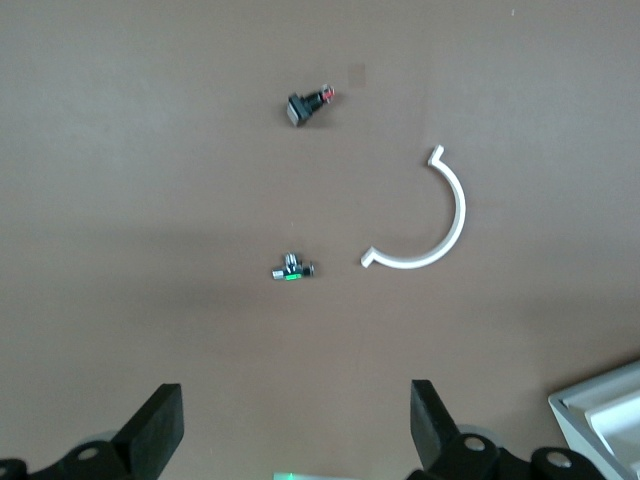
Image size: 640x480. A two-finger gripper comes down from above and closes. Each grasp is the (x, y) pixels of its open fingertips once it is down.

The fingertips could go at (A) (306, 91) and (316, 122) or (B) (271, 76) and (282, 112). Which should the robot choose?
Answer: A

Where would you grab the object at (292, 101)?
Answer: [[305, 88], [317, 124]]

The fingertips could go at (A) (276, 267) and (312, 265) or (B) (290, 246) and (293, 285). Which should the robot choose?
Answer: B

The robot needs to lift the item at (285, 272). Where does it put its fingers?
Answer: [[293, 246], [295, 285]]

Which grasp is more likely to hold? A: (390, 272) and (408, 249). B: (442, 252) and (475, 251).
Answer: A

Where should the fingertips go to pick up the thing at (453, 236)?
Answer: [[438, 232], [457, 244]]

